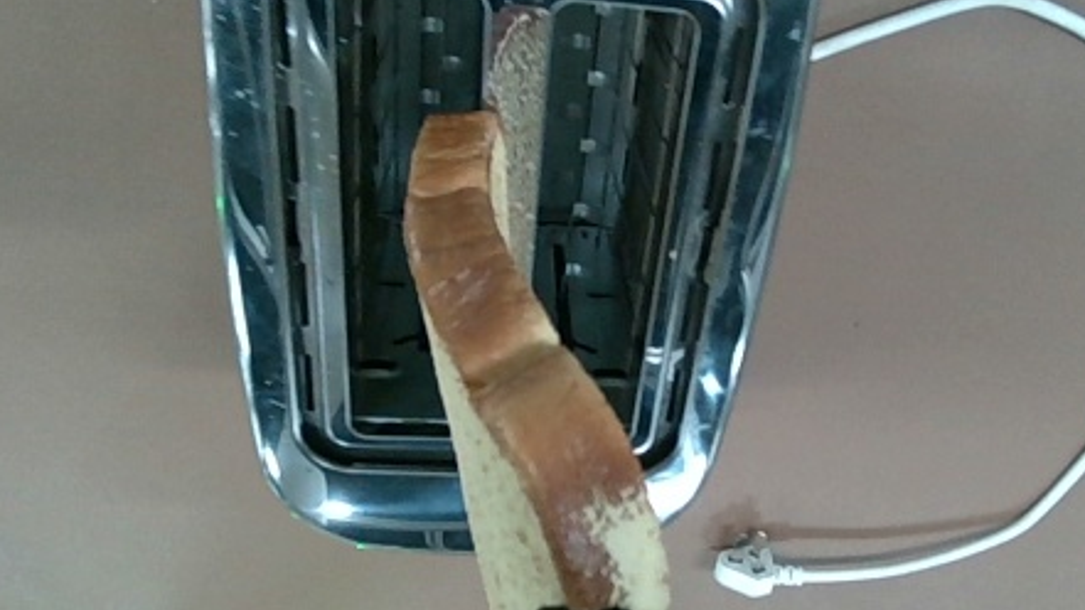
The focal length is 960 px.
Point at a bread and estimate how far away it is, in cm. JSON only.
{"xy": [564, 525], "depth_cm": 15.0}
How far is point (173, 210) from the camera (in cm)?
43.3
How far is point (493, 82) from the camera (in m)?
0.240
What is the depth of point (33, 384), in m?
0.473
